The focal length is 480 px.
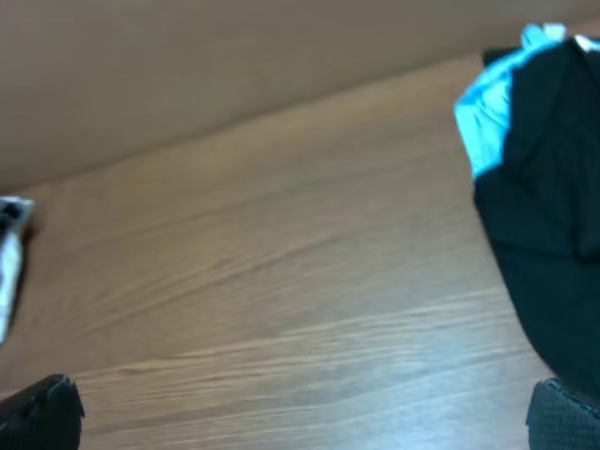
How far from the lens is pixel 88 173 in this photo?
85.4 centimetres

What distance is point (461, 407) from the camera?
1.590ft

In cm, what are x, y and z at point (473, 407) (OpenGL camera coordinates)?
(17.5, -18.5, -48.1)

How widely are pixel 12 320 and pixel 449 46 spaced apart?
2.585 ft

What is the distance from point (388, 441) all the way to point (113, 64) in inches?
24.10

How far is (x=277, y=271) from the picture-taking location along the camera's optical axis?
0.63m

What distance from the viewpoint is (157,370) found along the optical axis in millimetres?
611

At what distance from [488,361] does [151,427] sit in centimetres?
39.5

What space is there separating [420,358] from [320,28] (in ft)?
1.53

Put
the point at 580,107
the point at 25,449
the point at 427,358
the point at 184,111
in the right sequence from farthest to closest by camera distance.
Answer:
the point at 184,111, the point at 580,107, the point at 427,358, the point at 25,449

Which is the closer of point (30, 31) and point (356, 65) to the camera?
point (30, 31)

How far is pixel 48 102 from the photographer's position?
0.73 m

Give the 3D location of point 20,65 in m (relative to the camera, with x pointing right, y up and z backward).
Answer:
(-0.394, 0.224, -0.675)

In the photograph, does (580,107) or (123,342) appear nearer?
(580,107)

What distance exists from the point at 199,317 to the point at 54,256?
30.5 cm

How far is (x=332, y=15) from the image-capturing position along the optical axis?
66.8 cm

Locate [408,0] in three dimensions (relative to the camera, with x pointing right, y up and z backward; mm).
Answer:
(150, 310, -662)

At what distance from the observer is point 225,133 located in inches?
31.48

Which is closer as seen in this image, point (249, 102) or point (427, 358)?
point (427, 358)

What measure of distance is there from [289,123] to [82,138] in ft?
1.15

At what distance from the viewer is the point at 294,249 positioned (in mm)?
643

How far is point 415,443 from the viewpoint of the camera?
48.1cm

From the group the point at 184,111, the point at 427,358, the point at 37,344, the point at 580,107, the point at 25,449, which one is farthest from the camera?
the point at 184,111
